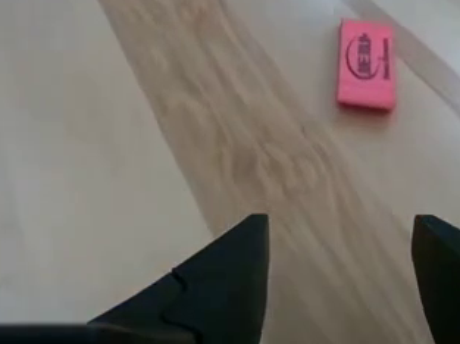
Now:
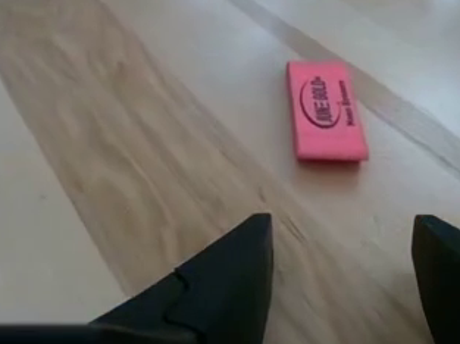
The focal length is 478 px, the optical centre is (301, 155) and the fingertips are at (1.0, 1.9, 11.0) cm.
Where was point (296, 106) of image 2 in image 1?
[342, 58]
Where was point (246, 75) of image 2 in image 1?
[304, 26]
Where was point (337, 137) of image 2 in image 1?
[372, 88]
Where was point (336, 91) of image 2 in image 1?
[379, 47]
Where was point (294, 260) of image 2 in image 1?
[322, 180]
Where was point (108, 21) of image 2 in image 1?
out of view
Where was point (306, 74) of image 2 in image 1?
[355, 31]
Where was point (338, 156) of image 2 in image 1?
[370, 104]
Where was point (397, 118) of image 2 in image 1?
[431, 75]
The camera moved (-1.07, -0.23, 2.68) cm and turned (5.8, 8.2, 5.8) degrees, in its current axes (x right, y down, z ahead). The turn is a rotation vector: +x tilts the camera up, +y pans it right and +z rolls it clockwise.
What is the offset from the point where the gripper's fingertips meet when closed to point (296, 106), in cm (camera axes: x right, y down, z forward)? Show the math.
Same point in image 1: (342, 58)
Lens distortion: small
With the camera's turn undone = (342, 58) rotated by (-5.8, -8.2, -5.8) degrees = (266, 107)
Shift in x = 266 − 296 = -30 px
Pixels from centre = 266 − 301 = -35 px
Depth = (focal length × move right − pixels from centre × move ahead) ÷ shift = (478 × (-1.07) − (-35) × 2.68) ÷ (-30) = (-511.46 − (-93.8)) ÷ (-30) = -417.66 ÷ (-30) = 13.9 cm
Right of the camera = (x − centre x) × depth ÷ focal length = (296 − 301) × 13.9 ÷ 478 = -0.1 cm
Down from the camera = (y − centre y) × depth ÷ focal length = (106 − 155) × 13.9 ÷ 478 = -1.4 cm
Offset = (right, down, depth) − fingertips = (-0.1, -1.4, 13.9) − (1.0, 1.9, 11.0) = (-1.1, -3.3, 2.9) cm
Would the fingertips close on that exact spot? no
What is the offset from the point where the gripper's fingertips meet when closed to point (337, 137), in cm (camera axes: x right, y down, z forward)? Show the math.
Same point in image 1: (372, 88)
Lens distortion: small
With the camera's turn undone = (372, 88) rotated by (-5.8, -8.2, -5.8) degrees = (298, 134)
Shift in x = 298 − 337 = -39 px
Pixels from centre = 298 − 301 = -3 px
Depth = (focal length × move right − pixels from centre × move ahead) ÷ shift = (478 × (-1.07) − (-3) × 2.68) ÷ (-39) = (-511.46 − (-8.04)) ÷ (-39) = -503.42 ÷ (-39) = 12.9 cm
Right of the camera = (x − centre x) × depth ÷ focal length = (337 − 301) × 12.9 ÷ 478 = 1.0 cm
Down from the camera = (y − centre y) × depth ÷ focal length = (137 − 155) × 12.9 ÷ 478 = -0.5 cm
Offset = (right, down, depth) − fingertips = (1.0, -0.5, 12.9) − (1.0, 1.9, 11.0) = (0.0, -2.4, 1.9) cm
Would the fingertips close on that exact spot? no
